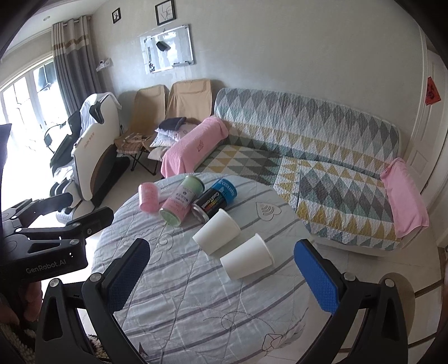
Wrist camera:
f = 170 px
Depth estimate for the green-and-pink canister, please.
41.8 centimetres

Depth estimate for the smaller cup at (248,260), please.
30.0 centimetres

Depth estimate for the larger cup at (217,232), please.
35.3 centimetres

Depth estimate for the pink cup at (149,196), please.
45.1 centimetres

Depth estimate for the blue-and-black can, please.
41.5 centimetres

